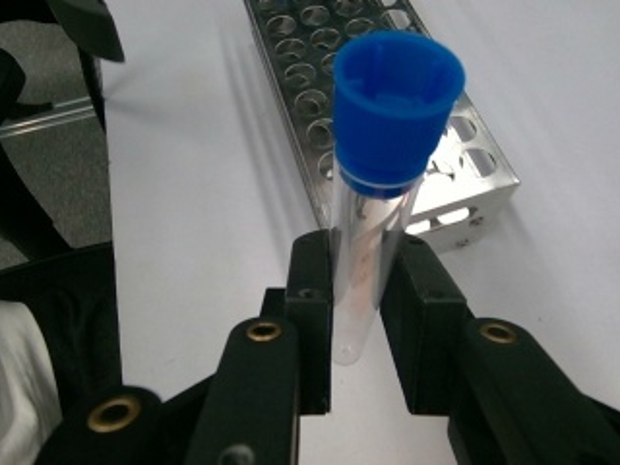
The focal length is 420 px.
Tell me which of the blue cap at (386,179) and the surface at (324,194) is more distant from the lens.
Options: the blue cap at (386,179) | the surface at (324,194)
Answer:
the surface at (324,194)
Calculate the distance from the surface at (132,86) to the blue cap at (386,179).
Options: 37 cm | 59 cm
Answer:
37 cm
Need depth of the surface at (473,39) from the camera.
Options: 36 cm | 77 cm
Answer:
36 cm
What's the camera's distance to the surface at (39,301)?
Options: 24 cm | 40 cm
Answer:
40 cm
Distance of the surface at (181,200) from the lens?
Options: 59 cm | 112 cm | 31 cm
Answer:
31 cm
